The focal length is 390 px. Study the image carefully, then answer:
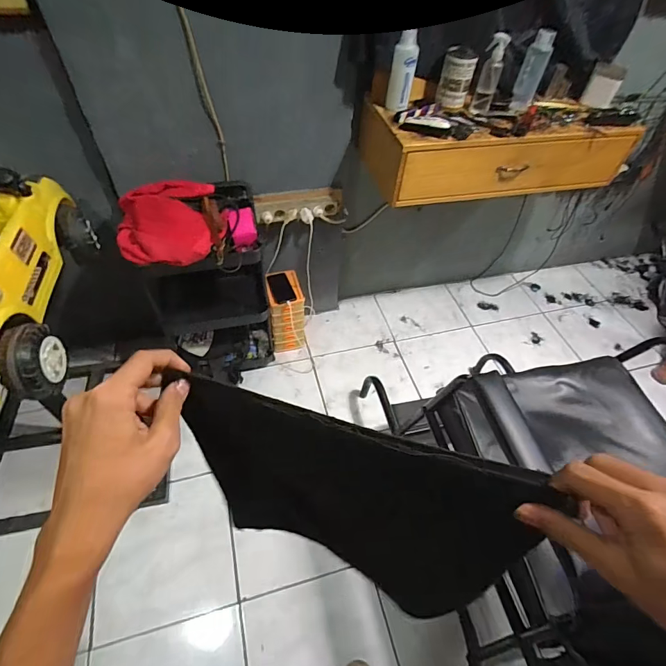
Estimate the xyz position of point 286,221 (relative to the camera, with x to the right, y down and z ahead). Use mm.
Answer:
(-158, -382, 1334)

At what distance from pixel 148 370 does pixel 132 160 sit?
1.045 meters

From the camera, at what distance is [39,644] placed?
0.714 ft

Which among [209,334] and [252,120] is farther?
[209,334]

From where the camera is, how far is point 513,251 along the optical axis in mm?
1906

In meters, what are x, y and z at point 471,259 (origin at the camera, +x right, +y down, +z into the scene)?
(0.672, -0.359, 1.887)

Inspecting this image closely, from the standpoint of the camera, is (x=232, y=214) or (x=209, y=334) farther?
(x=209, y=334)

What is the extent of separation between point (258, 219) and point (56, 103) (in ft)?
1.929

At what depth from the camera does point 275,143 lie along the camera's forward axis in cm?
125.8

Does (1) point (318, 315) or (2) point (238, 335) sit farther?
(1) point (318, 315)

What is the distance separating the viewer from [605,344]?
1.736 metres

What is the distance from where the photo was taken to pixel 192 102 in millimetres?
1040

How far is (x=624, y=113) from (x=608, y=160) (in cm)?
13.1

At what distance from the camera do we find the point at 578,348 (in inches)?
68.60

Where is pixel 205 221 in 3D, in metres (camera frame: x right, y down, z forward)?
(-0.370, -0.322, 1.123)

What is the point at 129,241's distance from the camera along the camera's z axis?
1069 millimetres

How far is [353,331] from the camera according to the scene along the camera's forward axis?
177.5 cm

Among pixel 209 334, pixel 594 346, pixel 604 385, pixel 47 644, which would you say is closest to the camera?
pixel 47 644

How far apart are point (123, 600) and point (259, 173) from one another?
1.375 m

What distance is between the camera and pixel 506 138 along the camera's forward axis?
1056 mm

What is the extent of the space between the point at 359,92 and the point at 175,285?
0.891m

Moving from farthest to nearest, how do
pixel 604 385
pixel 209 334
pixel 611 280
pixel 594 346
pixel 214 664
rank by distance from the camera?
pixel 611 280
pixel 594 346
pixel 209 334
pixel 214 664
pixel 604 385

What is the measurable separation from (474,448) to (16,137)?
142.5 centimetres
